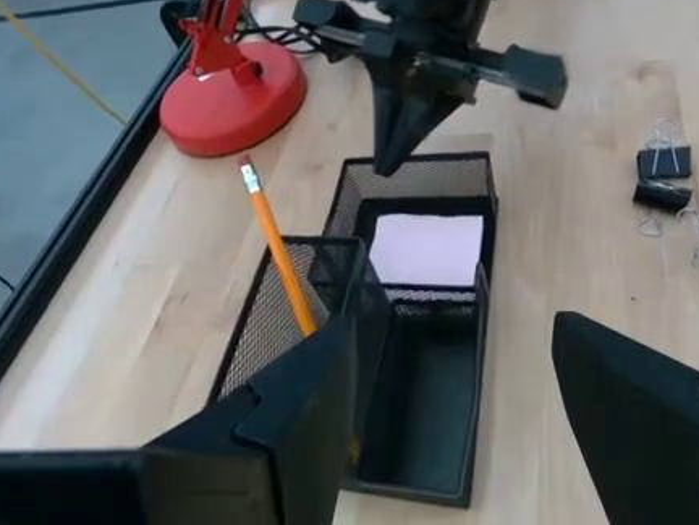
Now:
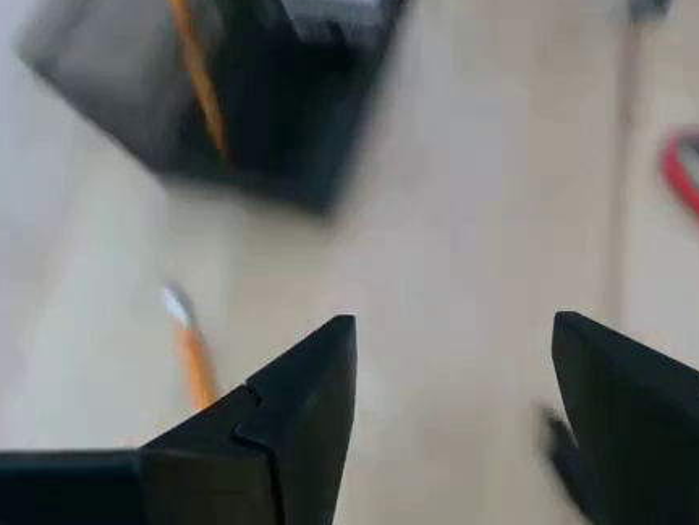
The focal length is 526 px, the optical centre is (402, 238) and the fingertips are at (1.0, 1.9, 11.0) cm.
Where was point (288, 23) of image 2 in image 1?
[389, 302]
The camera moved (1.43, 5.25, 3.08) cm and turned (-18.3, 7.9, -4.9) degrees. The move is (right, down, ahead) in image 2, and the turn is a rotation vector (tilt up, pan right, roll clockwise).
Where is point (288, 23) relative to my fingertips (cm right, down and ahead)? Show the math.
In image 1: (389, 302)
Lens distortion: small
Corrected for the turn = (389, 302) rotated by (18.3, -7.9, 4.9) degrees = (316, 127)
Disparity in y = 127 − 23 = 104 px
Pixels from centre = 127 − 238 = -111 px
Depth = (focal length × move down − pixels from centre × move ahead) ÷ disparity = (526 × 5.25 − (-111) × 3.08) ÷ 104 = (2761.5 − (-341.88)) ÷ 104 = 3103.38 ÷ 104 = 29.8 cm
Right of the camera = (x − centre x) × depth ÷ focal length = (288 − 402) × 29.8 ÷ 526 = -6.5 cm
Down from the camera = (y − centre y) × depth ÷ focal length = (23 − 238) × 29.8 ÷ 526 = -12.2 cm
Offset = (right, down, depth) − fingertips = (-6.5, -12.2, 29.8) − (1.0, 1.9, 11.0) = (-7.5, -14.1, 18.8) cm
Between the fingers? no
